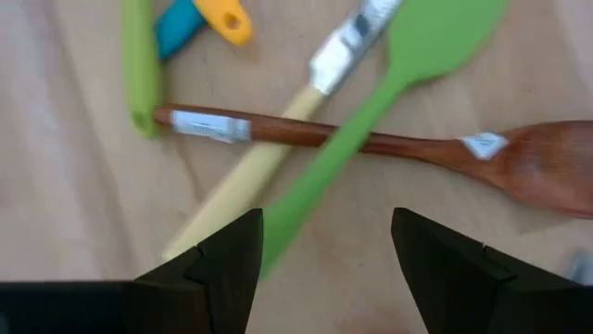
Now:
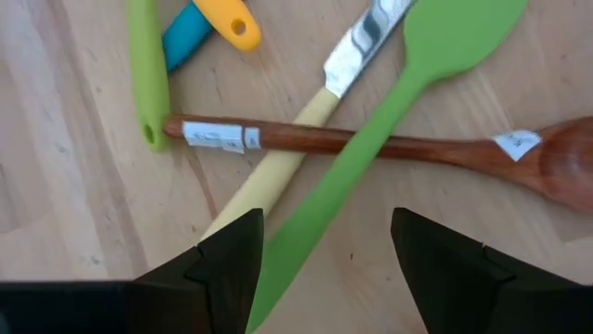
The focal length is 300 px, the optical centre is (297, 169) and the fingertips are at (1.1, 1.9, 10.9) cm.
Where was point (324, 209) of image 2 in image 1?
[307, 199]
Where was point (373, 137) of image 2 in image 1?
[355, 133]
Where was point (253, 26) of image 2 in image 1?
[245, 21]
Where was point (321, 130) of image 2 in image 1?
[306, 124]
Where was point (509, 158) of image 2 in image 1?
[476, 157]
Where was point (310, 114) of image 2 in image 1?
[297, 108]
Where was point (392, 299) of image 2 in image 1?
[364, 284]
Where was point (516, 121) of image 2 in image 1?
[484, 124]
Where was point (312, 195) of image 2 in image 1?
[296, 185]
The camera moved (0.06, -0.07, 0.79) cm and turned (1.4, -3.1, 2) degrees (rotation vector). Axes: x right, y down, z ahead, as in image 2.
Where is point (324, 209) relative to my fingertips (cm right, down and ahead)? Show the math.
Same point in image 1: (307, 199)
Lens distortion: small
With the camera's turn undone = (307, 199) rotated by (-1.4, 3.1, -2) degrees = (325, 206)
Shift in y = 206 - 209 = -3 px, too small to triangulate
Depth by eye: about 11.8 cm
Right of the camera = (x - centre x) * depth / focal length = (324 - 297) * 11.8 / 300 = 1.1 cm
Down from the camera = (y - centre y) * depth / focal length = (209 - 169) * 11.8 / 300 = 1.6 cm
From the fingertips = (right, down, depth) - fingertips = (1.1, 1.6, 11.8) - (1.1, 1.9, 10.9) = (0.0, -0.3, 0.9) cm
Between the fingers? maybe
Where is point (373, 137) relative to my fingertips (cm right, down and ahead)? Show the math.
Same point in image 1: (355, 133)
Lens distortion: small
With the camera's turn undone = (355, 133) rotated by (-1.4, 3.1, -2) degrees = (371, 138)
Shift in x = 371 - 373 = -2 px, too small to triangulate
Depth by eye: about 12.0 cm
Right of the camera = (x - centre x) * depth / focal length = (373 - 297) * 12.0 / 300 = 3.0 cm
Down from the camera = (y - centre y) * depth / focal length = (137 - 169) * 12.0 / 300 = -1.3 cm
From the fingertips = (right, down, depth) - fingertips = (3.0, -1.3, 12.0) - (1.1, 1.9, 10.9) = (1.9, -3.2, 1.1) cm
Between the fingers? no
